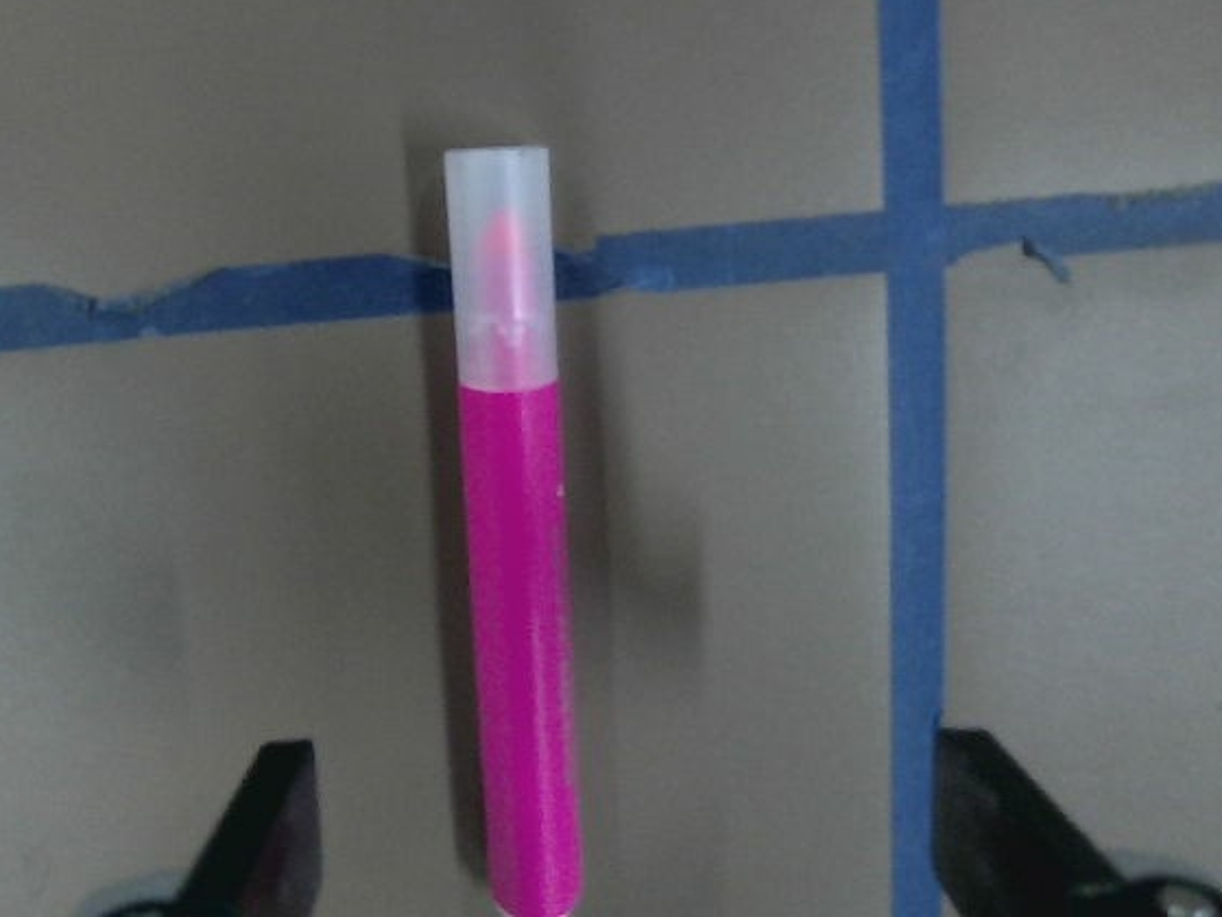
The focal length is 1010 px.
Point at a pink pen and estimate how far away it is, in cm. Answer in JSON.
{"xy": [498, 186], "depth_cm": 14.7}
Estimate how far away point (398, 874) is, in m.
0.183
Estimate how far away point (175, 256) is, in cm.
15.7
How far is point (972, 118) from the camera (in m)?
0.161
